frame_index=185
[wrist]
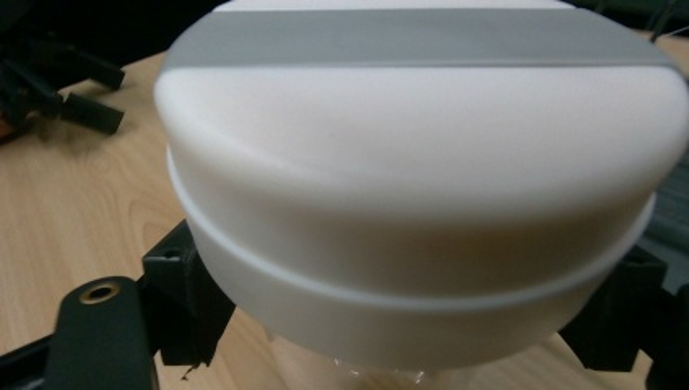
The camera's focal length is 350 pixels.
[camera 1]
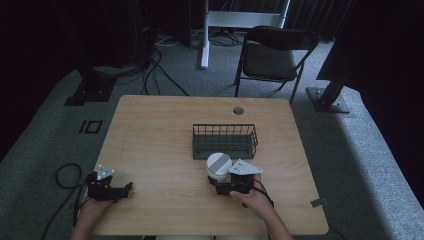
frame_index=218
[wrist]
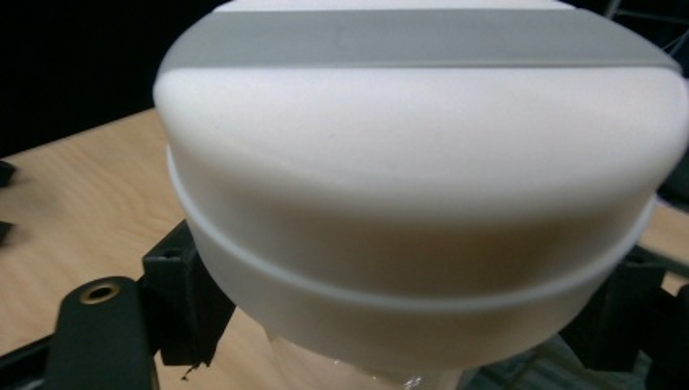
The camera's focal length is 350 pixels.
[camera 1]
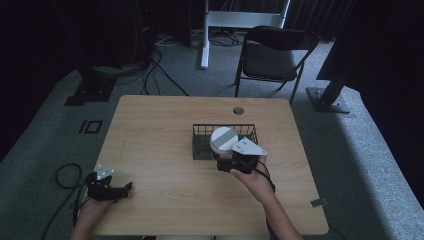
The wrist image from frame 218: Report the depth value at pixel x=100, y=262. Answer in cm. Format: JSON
{"estimate_cm": 28.8}
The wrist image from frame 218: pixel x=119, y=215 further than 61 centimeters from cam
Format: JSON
{"estimate": false}
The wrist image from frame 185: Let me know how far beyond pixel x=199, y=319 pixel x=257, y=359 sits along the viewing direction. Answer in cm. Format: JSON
{"estimate_cm": 8.7}
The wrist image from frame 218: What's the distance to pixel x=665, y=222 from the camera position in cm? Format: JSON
{"estimate_cm": 35.6}
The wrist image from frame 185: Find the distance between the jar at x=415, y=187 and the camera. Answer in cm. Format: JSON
{"estimate_cm": 3.8}
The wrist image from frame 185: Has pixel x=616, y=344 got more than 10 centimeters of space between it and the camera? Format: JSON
{"estimate": false}
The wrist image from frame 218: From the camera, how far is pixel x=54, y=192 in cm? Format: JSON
{"estimate_cm": 35.2}
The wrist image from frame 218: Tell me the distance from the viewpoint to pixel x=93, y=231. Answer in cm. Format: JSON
{"estimate_cm": 31.5}
